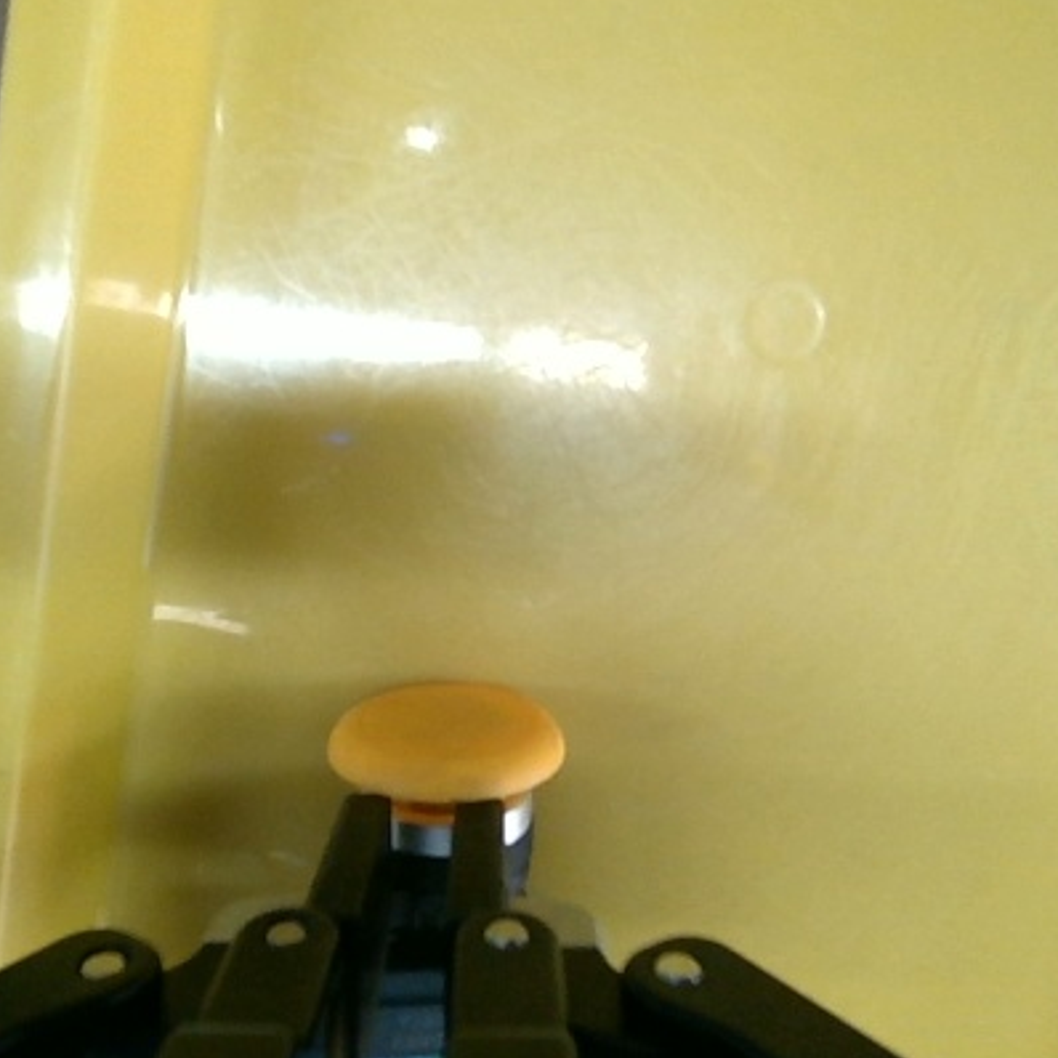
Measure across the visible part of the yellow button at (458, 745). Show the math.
True size ≈ 3.8 cm
Opposite edges: (328, 745), (564, 745)
Apparent size = 564 − 328 = 236 px
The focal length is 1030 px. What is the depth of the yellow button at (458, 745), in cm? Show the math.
Depth = focal length × true size / apparent size = 1030 × 3.8 / 236 = 16.6 cm
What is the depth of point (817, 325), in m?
0.193
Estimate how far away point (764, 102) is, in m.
0.188
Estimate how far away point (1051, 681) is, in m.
0.205
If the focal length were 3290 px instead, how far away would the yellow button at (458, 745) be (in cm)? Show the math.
Depth = focal length × true size / apparent size = 3290 × 3.8 / 236 = 53.0 cm
